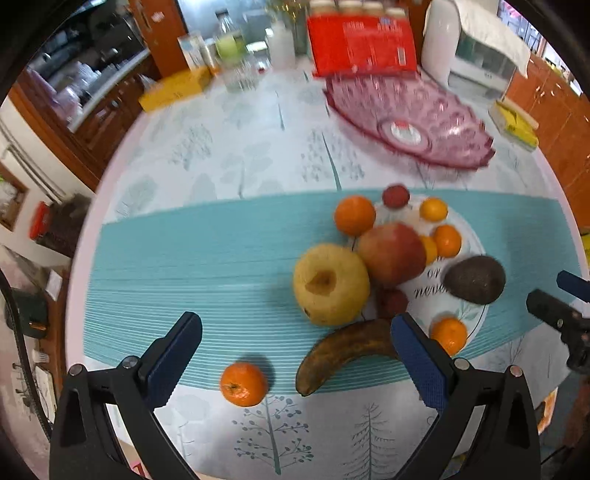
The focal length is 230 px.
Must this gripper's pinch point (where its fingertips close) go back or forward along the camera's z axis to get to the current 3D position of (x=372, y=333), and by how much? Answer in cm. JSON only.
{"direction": "forward", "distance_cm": 5.2}

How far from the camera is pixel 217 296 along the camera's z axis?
23.7 cm

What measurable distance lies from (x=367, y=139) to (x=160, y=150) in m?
0.37

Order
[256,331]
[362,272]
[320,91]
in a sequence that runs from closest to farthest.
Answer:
[362,272] → [256,331] → [320,91]

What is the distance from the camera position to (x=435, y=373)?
0.206ft

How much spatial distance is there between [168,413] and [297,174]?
0.35 m

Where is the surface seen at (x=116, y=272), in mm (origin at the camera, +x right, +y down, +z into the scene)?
(-263, 33, 260)

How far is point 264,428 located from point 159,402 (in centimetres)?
17.4

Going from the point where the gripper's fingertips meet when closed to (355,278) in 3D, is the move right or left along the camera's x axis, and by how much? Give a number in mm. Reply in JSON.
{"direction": "right", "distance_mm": 49}

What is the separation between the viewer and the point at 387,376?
0.623 feet

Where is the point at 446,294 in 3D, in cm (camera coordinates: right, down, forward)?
(17.6, 5.1, 21.4)

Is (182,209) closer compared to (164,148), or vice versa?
(182,209)

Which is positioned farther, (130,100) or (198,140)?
(130,100)

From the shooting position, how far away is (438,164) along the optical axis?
199 millimetres

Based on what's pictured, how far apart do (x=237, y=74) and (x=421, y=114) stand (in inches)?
14.97

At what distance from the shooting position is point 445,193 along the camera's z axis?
26.3 cm

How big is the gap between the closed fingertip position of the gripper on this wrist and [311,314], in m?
0.05

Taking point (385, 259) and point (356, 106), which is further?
point (356, 106)

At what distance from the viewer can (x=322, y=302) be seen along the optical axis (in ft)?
0.57

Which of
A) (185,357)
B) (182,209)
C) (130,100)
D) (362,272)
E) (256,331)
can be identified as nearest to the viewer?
(185,357)

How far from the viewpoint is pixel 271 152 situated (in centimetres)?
31.1

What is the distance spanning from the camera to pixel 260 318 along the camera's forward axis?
0.23 m

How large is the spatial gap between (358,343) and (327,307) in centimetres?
4.7

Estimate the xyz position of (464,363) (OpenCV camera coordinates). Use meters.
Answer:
(0.066, 0.044, 0.061)

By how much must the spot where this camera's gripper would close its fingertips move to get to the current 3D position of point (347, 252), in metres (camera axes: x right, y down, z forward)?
(0.045, -0.033, 0.055)

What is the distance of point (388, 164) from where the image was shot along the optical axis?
287 mm

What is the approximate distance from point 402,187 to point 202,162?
11.44 inches
